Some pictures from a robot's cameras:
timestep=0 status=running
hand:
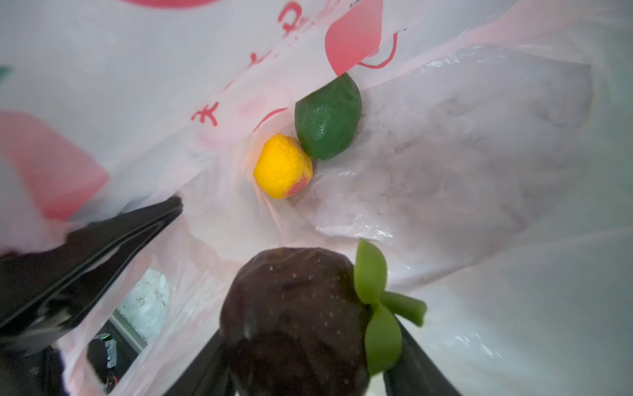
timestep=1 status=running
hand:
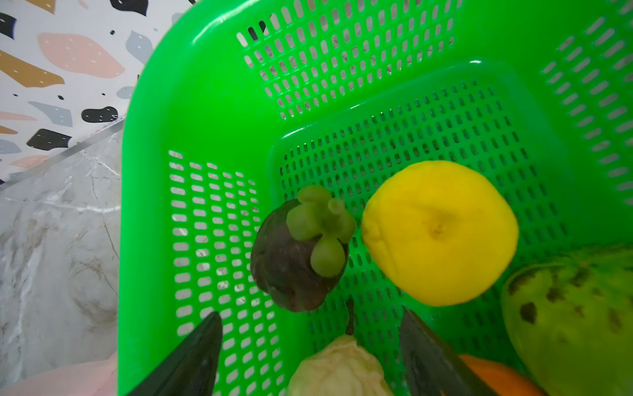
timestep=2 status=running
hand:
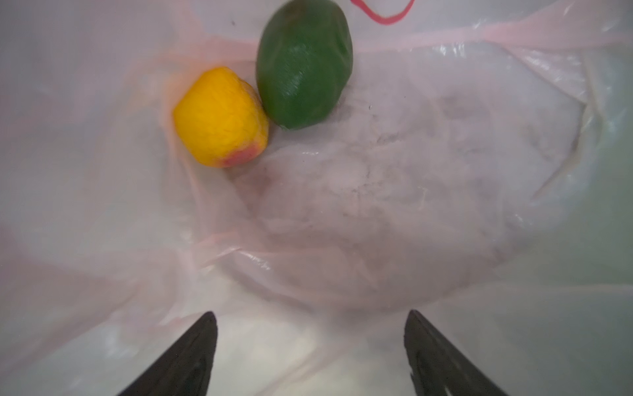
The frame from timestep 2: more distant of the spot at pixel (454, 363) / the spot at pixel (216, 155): The spot at pixel (216, 155)
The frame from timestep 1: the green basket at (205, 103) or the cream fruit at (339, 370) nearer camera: The cream fruit
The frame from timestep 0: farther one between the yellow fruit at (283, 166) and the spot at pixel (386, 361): The yellow fruit at (283, 166)
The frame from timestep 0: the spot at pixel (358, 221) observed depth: 22.6 centimetres
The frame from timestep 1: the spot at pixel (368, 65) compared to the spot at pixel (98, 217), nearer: The spot at pixel (368, 65)
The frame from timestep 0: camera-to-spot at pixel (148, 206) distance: 13.0 centimetres
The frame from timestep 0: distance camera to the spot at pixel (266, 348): 6.2 centimetres
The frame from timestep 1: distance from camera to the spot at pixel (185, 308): 10.6 centimetres
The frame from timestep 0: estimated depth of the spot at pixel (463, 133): 20.3 centimetres
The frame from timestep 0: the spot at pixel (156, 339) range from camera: 31.2 centimetres
